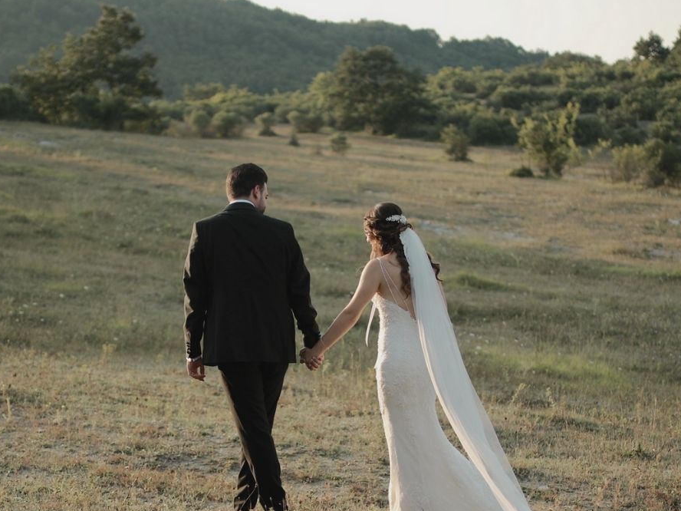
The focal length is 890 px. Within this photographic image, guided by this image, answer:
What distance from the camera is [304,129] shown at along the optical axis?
65945 mm

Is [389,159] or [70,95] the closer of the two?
[389,159]

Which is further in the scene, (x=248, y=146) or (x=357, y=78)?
(x=357, y=78)

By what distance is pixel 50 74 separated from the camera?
57644 millimetres

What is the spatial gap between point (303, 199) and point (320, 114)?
138 feet

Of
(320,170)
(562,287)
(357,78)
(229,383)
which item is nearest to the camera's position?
(229,383)

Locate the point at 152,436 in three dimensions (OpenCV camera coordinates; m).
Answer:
(-1.92, 1.85, 9.01)

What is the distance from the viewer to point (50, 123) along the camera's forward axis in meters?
55.0

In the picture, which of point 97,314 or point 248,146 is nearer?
point 97,314

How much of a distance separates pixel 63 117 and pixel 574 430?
51.8 metres

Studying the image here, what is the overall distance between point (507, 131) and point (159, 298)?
49308 millimetres

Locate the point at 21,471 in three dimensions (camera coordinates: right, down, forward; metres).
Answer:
(-2.79, 1.89, 7.70)

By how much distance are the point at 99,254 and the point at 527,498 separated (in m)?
14.9

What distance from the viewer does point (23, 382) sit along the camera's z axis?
35.1 ft

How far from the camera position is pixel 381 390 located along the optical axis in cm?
632

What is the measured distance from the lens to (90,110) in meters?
55.8

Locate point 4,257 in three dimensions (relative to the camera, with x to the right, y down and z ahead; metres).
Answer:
(-7.14, 0.05, 18.89)

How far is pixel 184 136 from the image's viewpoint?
54.0 meters

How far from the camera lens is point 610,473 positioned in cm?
824

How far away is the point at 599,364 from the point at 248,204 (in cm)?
833

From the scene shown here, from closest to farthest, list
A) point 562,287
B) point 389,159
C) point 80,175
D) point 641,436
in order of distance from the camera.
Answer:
point 641,436
point 562,287
point 80,175
point 389,159

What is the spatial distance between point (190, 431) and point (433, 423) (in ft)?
12.8

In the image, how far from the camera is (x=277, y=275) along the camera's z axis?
6.17 m
